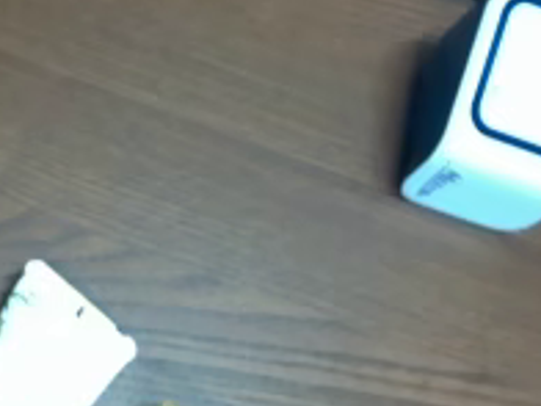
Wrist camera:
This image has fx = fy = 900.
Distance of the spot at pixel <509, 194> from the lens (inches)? 22.5
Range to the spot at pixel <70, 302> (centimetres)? 46.4
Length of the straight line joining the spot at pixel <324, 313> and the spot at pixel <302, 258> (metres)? 0.035
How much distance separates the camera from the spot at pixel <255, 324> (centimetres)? 52.7
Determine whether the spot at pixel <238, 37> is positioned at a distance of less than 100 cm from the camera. Yep.
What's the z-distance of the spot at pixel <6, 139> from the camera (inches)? 19.8
